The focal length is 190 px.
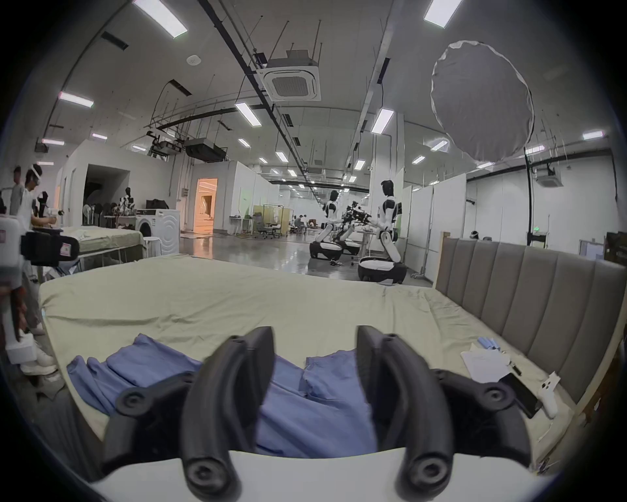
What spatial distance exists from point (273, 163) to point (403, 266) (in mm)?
7870

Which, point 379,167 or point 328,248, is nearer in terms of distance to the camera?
point 328,248

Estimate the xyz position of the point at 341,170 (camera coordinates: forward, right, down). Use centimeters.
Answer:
(849.0, 135.1, -395.9)

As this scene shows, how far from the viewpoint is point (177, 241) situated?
2.604m

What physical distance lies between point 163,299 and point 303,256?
4104mm

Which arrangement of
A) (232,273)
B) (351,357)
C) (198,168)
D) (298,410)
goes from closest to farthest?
(298,410) < (351,357) < (232,273) < (198,168)

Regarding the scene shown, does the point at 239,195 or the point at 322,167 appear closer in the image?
the point at 239,195

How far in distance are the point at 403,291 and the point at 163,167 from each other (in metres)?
9.041

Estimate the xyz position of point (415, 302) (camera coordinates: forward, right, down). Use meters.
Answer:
(0.787, 0.491, 0.248)

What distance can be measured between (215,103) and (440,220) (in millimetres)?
7382

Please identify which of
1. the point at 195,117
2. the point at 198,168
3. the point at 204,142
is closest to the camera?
the point at 195,117

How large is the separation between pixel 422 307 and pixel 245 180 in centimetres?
848.2

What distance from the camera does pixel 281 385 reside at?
283 millimetres

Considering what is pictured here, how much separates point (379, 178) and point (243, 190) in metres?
5.690

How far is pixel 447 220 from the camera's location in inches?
95.52

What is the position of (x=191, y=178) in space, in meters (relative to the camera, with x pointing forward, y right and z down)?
(6.905, -5.570, -3.294)

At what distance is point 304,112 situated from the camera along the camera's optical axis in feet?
20.059

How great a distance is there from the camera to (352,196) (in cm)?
851.8

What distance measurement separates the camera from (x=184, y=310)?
49.5 cm

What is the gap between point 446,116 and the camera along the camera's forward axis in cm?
86.1

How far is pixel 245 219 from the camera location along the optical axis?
24.837 feet

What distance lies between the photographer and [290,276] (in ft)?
3.468

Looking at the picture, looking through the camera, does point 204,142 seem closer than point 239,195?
Yes
